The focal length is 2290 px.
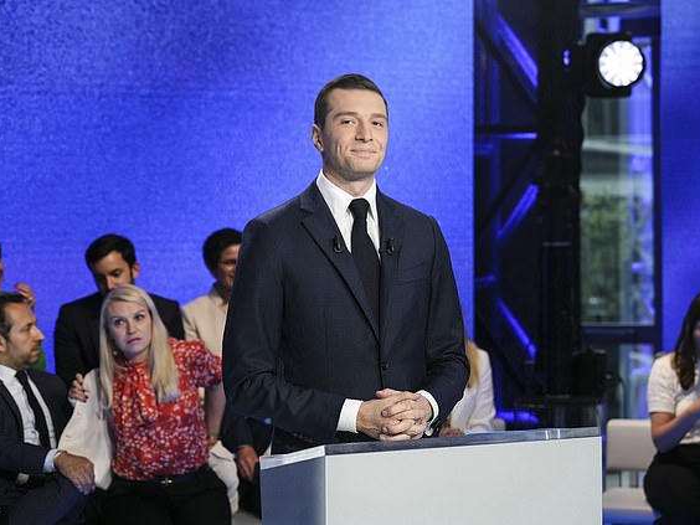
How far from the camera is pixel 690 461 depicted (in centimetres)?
867

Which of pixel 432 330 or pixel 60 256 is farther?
pixel 60 256

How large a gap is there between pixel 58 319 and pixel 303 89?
2.20 metres

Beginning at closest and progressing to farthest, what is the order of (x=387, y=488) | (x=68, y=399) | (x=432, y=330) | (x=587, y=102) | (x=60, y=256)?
1. (x=387, y=488)
2. (x=432, y=330)
3. (x=68, y=399)
4. (x=60, y=256)
5. (x=587, y=102)

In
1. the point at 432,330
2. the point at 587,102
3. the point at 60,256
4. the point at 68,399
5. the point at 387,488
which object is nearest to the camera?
the point at 387,488

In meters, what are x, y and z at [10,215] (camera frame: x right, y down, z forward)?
(-1.50, -0.21, 10.13)

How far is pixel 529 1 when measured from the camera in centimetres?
1169

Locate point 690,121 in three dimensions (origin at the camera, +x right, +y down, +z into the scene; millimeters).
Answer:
(1702, -707, 11421)

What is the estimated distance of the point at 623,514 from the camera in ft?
28.0

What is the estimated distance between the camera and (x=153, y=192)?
10525 mm

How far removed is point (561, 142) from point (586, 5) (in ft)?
6.44

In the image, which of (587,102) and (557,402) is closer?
(557,402)

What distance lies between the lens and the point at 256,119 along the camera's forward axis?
10.7 meters

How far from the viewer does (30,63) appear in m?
10.2

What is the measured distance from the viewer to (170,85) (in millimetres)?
10549

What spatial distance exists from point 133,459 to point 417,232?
334cm

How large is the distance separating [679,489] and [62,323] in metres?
2.50

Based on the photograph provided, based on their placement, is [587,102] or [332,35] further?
[587,102]

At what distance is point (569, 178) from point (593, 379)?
3.21 feet

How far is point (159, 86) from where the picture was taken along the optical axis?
1052 cm

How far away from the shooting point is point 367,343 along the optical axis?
4386 mm

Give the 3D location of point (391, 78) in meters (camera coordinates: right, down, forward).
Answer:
(0.20, -0.88, 10.92)

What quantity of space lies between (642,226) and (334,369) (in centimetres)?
1215
